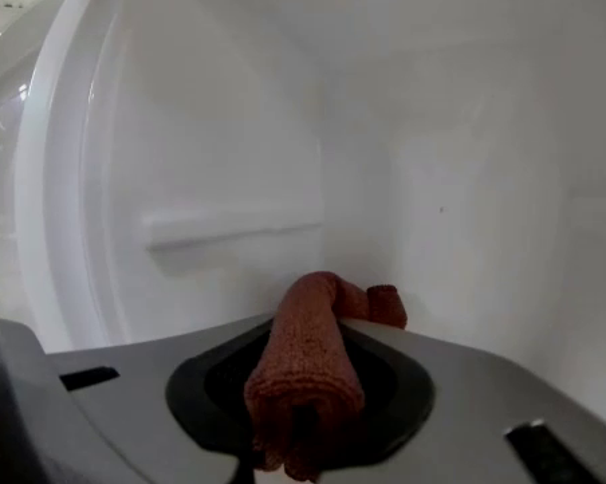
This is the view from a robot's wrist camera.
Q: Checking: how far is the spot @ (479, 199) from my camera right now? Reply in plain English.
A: Looks like 0.113 m.
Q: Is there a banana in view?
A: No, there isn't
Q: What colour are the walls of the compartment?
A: White
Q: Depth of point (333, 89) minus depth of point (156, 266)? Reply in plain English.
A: It's 0.059 m farther away.
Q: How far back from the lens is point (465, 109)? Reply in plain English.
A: It's 0.100 m away.
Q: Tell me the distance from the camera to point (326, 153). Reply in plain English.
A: About 0.159 m from the camera.
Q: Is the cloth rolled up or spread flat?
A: Rolled up
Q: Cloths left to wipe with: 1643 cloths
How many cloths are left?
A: There are 1643 cloths left.
